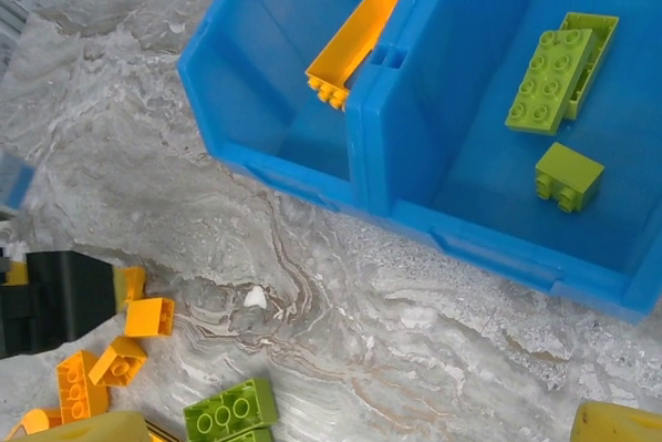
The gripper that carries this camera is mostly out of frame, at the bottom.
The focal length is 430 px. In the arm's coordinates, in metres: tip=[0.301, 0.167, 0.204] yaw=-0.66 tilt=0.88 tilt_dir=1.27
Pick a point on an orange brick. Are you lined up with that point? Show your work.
Orange brick: pixel (122, 361)
Spot straight below the gripper: (483, 424)
Error right in the image ~ -0.282 m
Error up in the image ~ 0.052 m
Image right, in the arm's axes = (cos(yaw), sin(yaw)) = (cos(-0.66), sin(-0.66)) = (0.790, -0.613)
Image up, in the arm's axes = (-sin(yaw), cos(yaw)) = (0.613, 0.790)
Move = error right * image right + error up * image up = -0.282 * (0.790, -0.613) + 0.052 * (0.613, 0.790) = (-0.191, 0.214) m
Goal = tip + move = (0.301, 0.167) + (-0.191, 0.214) = (0.110, 0.381) m
Distance to move = sqrt((-0.191)**2 + 0.214**2) = 0.287 m
Lined up (within 0.02 m)? 0.287 >= 0.02, so no
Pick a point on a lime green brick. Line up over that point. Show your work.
Lime green brick: pixel (561, 54)
Spot straight below the gripper: (483, 424)
Error right in the image ~ 0.077 m
Error up in the image ~ 0.209 m
Image right, in the arm's axes = (cos(yaw), sin(yaw)) = (cos(-0.66), sin(-0.66)) = (0.790, -0.613)
Image up, in the arm's axes = (-sin(yaw), cos(yaw)) = (0.613, 0.790)
Move = error right * image right + error up * image up = 0.077 * (0.790, -0.613) + 0.209 * (0.613, 0.790) = (0.189, 0.118) m
Goal = tip + move = (0.301, 0.167) + (0.189, 0.118) = (0.490, 0.285) m
Distance to move = sqrt(0.189**2 + 0.118**2) = 0.223 m
Lined up before the move (within 0.02 m)? 0.223 >= 0.02, so no
